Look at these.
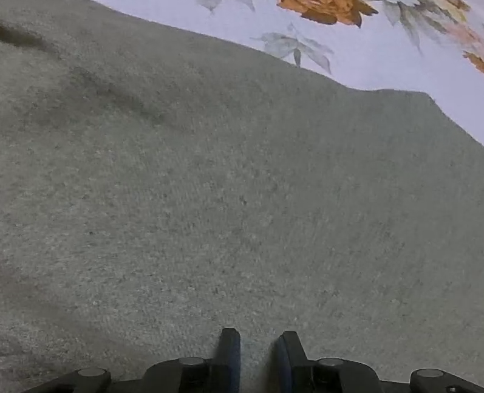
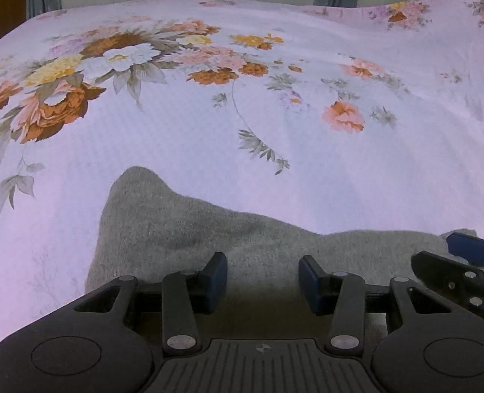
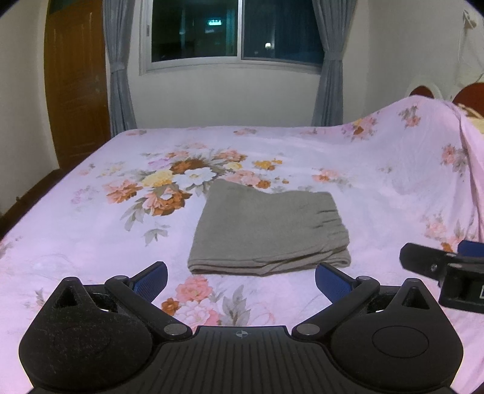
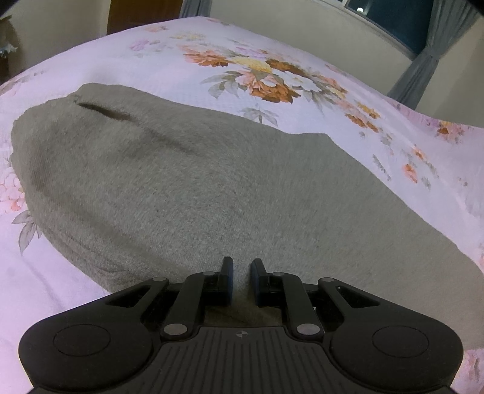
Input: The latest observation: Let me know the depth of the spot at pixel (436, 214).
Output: 341 mm
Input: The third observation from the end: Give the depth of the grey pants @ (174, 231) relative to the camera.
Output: 146 mm
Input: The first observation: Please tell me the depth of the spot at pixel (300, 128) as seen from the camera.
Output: 238 mm
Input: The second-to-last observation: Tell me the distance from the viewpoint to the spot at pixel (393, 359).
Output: 40 mm
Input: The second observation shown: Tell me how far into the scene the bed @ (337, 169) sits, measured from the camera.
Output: 249 mm
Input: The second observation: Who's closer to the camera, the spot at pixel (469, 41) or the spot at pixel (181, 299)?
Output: the spot at pixel (181, 299)
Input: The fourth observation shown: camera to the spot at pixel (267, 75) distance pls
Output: 422 mm
